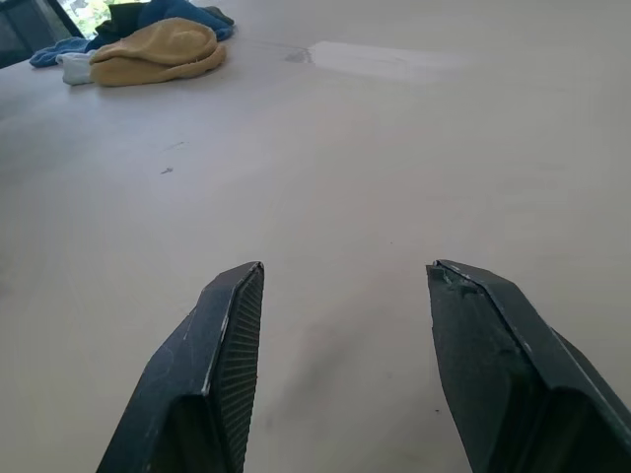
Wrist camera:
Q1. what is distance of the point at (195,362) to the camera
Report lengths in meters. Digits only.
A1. 0.061

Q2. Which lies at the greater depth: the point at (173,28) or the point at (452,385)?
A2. point at (173,28)

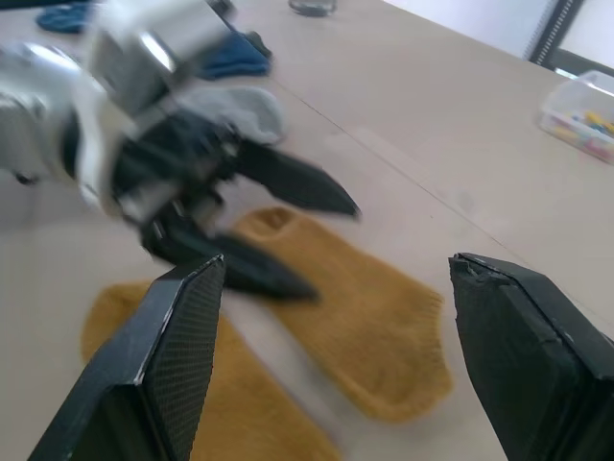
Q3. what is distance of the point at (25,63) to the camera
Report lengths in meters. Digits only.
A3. 0.183

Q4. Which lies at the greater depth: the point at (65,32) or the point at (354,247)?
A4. point at (65,32)

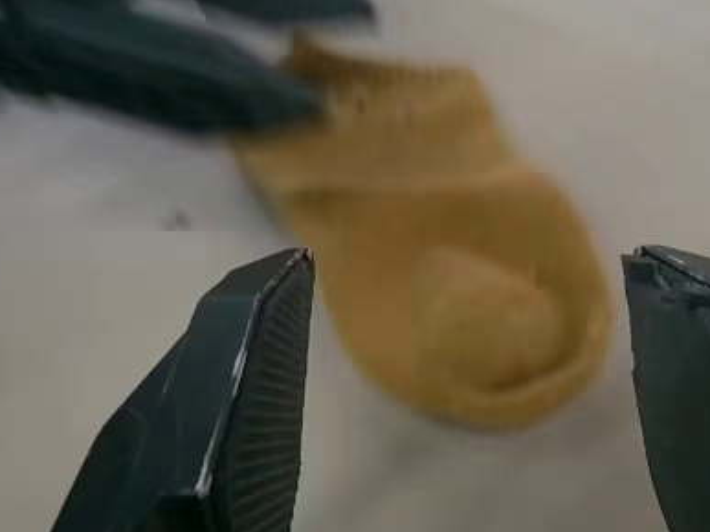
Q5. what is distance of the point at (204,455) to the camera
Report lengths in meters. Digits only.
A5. 0.063

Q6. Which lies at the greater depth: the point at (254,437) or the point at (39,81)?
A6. point at (39,81)

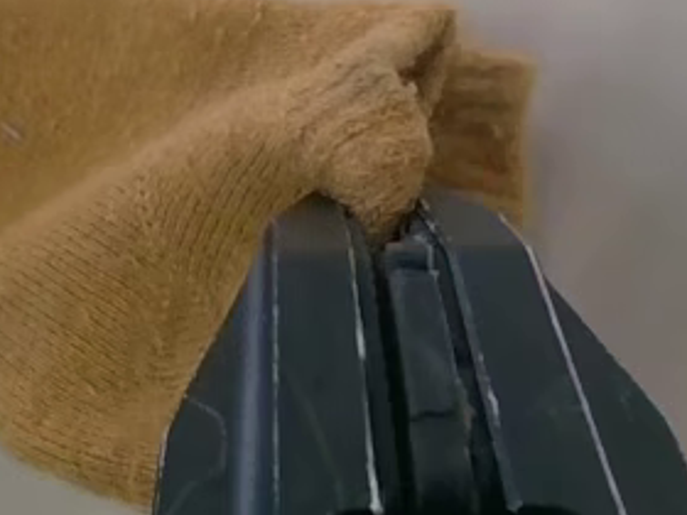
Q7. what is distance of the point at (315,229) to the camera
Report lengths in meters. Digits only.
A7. 0.079

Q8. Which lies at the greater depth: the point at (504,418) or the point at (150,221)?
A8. point at (150,221)

